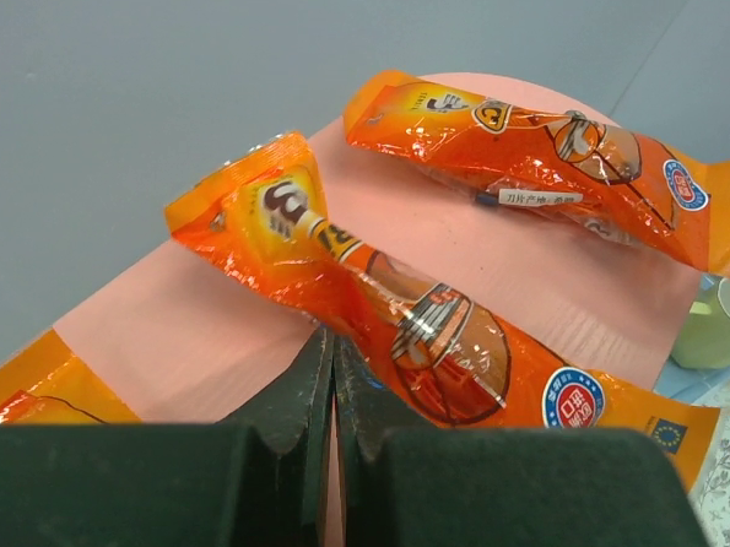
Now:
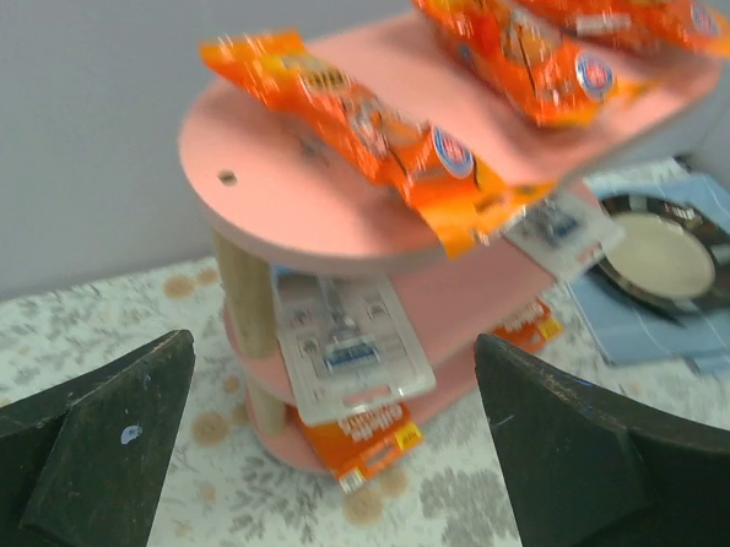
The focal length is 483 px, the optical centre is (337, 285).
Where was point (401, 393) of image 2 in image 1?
out of view
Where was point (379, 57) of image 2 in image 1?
[179, 341]
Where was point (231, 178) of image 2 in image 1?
out of view
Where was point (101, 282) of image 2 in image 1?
out of view
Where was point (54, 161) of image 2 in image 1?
out of view
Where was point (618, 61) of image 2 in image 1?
[567, 249]
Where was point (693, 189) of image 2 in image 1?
hidden
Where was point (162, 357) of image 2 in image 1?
on the gripper
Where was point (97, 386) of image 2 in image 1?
on the gripper
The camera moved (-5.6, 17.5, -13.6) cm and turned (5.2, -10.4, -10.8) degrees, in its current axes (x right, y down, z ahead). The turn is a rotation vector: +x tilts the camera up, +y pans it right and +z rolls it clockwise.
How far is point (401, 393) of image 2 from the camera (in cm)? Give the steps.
In image 1: out of view, so can't triangulate
Estimated depth ≈ 35.0 cm
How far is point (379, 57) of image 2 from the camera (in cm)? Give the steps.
In image 1: (179, 341)
Lens distortion: small
With the camera's turn undone = (179, 341) rotated by (-5.2, 10.4, 10.8) degrees = (258, 361)
Parallax in y = 361 - 57 = 304 px
Pixels from centre = 361 - 285 = 76 px
Depth = (focal length · move down - pixels from centre · move ahead) / parallax = (483 · 17.5 - 76 · (-13.6)) / 304 = (8452.5 - (-1033.6)) / 304 = 9486.1 / 304 = 31.2 cm
